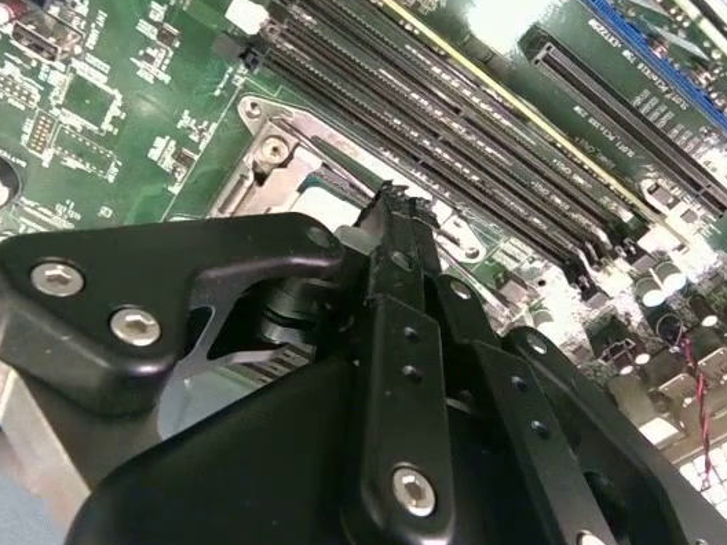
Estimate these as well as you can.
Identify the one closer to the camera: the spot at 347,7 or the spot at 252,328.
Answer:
The spot at 252,328 sits closer.
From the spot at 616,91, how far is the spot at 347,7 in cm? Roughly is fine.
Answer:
Around 9 centimeters, point to point.
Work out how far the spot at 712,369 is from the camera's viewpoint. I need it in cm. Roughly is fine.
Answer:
22 centimeters or so.
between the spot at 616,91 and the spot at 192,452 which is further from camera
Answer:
The spot at 616,91 lies farther out.
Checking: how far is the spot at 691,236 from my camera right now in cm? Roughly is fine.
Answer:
Approximately 20 centimeters.
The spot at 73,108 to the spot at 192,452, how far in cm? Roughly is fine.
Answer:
The distance is about 15 centimeters.
